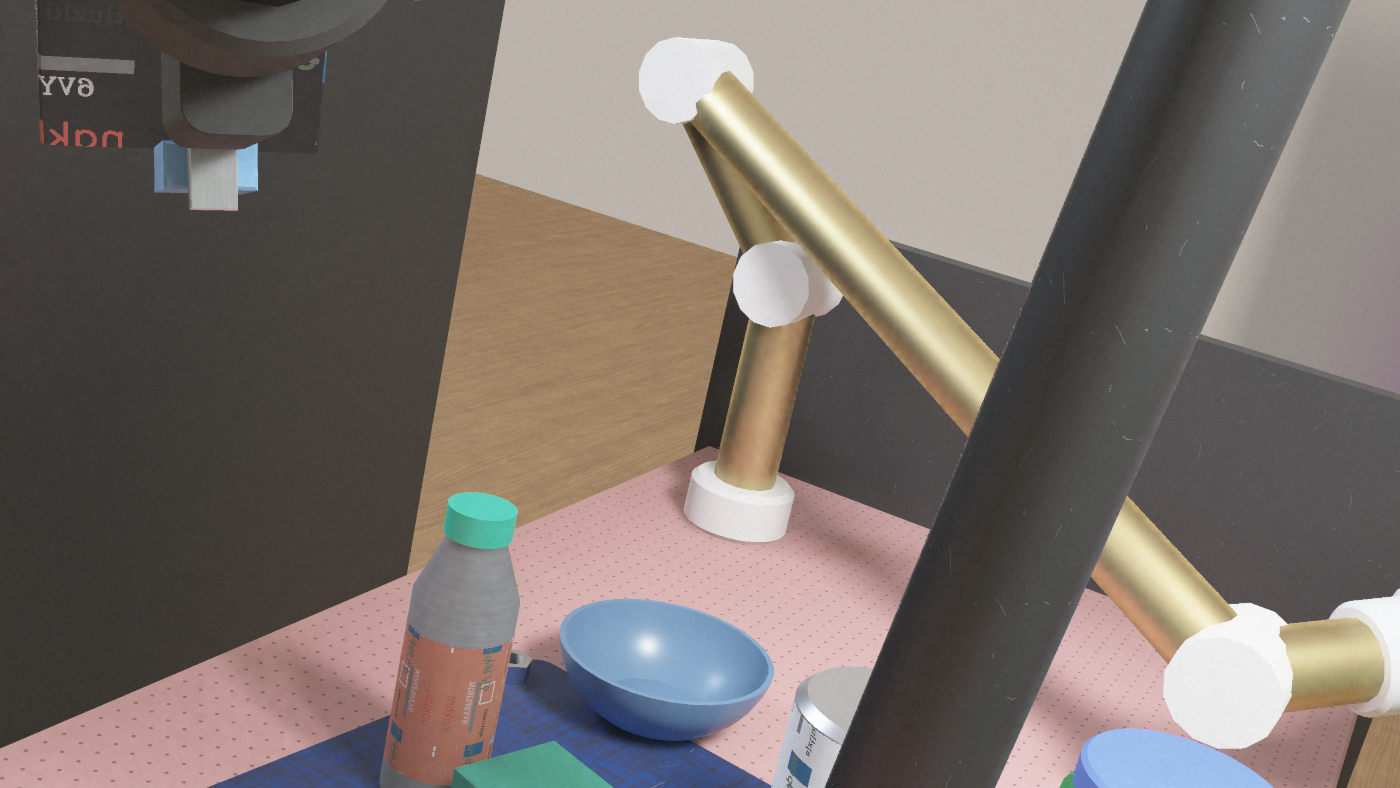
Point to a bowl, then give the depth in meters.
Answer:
(663, 667), 0.862 meters

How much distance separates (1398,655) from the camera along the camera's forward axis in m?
0.775

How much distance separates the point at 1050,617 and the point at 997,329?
703 millimetres

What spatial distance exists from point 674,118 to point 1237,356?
0.406m

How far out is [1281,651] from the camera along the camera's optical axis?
0.763 m

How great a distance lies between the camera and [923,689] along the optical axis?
1.508 feet

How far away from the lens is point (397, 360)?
1.331 m

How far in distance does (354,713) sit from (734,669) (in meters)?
0.202

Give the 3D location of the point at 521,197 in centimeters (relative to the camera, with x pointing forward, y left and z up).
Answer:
(576.3, 64.4, 70.9)

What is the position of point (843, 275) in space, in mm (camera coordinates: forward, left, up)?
(944, -85, 70)

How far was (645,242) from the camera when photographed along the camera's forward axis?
547.9 cm

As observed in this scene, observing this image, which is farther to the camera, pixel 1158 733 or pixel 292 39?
pixel 1158 733

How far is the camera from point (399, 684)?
698 mm

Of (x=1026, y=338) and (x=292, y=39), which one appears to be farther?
(x=1026, y=338)

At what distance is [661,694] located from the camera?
33.22 inches

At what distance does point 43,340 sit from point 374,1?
71.1 cm

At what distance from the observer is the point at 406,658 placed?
2.268ft

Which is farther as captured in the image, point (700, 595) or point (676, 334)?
point (676, 334)
